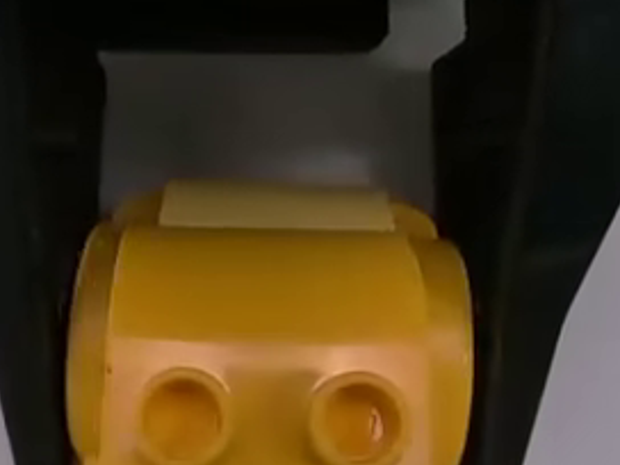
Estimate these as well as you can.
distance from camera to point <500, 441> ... 4.9 in.
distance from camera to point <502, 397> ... 4.8 in.
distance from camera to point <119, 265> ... 3.7 in.
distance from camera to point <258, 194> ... 4.3 in.
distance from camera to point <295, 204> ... 4.3 in.
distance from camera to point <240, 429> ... 3.3 in.
